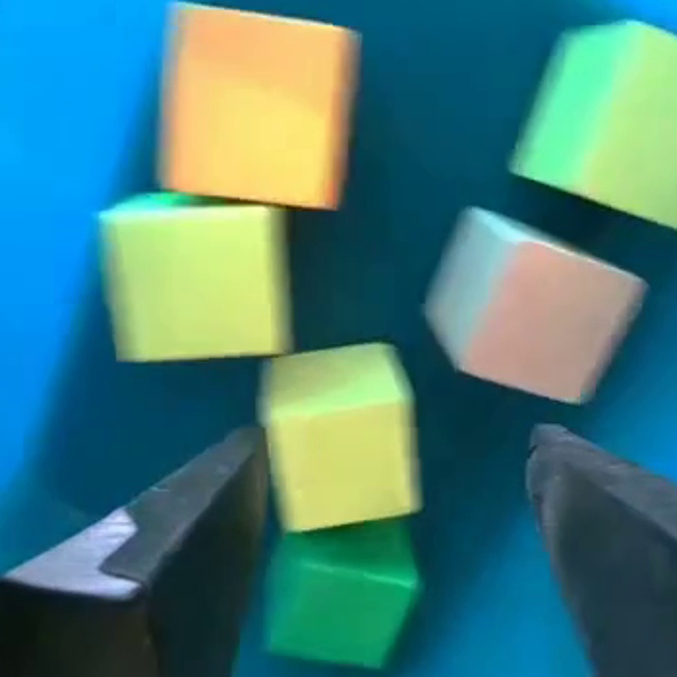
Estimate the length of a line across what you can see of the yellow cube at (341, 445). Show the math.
Actual span ≈ 3.6 cm
Endpoints: (327, 351), (353, 521)
Span in the image = √((353 − 327)² + (521 − 351)²) = 172 px
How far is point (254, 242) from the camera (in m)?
0.103
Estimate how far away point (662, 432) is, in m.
0.129
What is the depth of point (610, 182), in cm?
10.1
